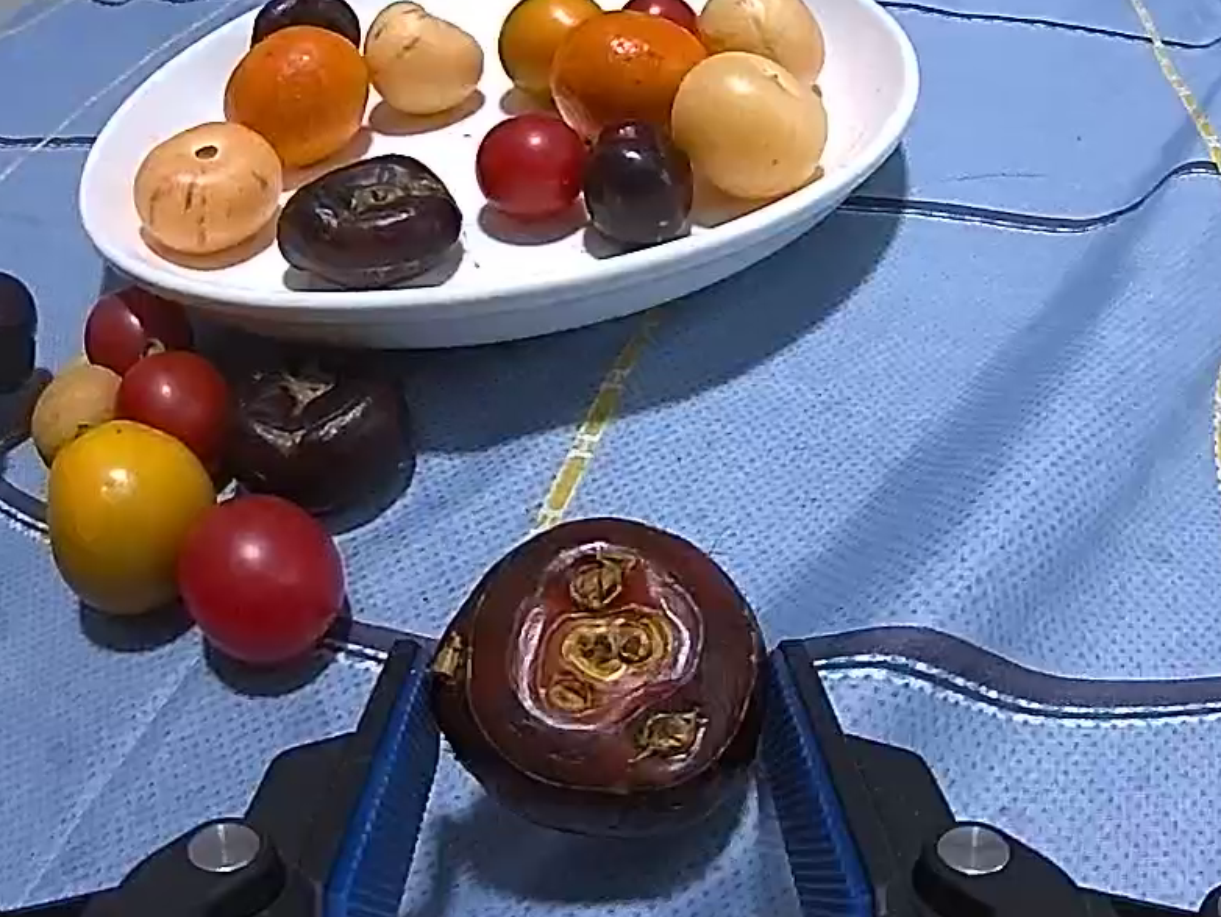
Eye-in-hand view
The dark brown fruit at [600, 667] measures 4.0 cm across.
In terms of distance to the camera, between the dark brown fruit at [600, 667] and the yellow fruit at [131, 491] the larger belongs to the yellow fruit.
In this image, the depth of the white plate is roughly 18.7 cm.
